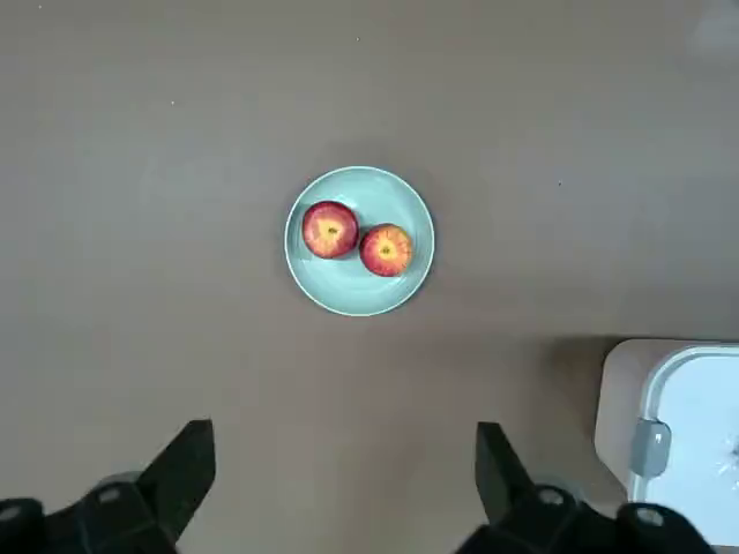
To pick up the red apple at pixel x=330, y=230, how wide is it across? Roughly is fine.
7 cm.
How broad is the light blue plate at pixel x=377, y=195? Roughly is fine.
20 cm.
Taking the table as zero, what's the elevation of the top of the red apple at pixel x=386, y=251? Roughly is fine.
7 cm.
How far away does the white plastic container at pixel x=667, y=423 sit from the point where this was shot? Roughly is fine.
51 cm.
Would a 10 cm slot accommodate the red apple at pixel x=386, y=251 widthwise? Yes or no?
Yes.
